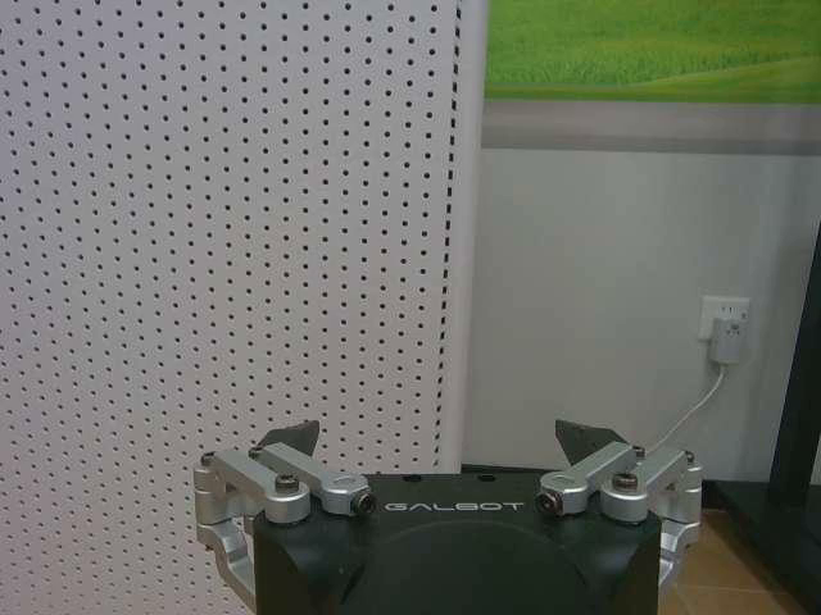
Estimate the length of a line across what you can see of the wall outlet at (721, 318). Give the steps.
Actual span ≈ 8.5 cm
Edges: (701, 318), (748, 318)
Apparent span = 748 - 701 = 47 px
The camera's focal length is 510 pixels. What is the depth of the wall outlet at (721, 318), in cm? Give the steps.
Depth = focal length × actual span / apparent span = 510 × 8.5 / 47 = 92.2 cm
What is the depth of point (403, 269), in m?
0.456
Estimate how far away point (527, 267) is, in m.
0.973
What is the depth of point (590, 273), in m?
0.966
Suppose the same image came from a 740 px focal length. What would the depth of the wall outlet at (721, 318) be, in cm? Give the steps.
Depth = focal length × actual span / apparent span = 740 × 8.5 / 47 = 133.8 cm
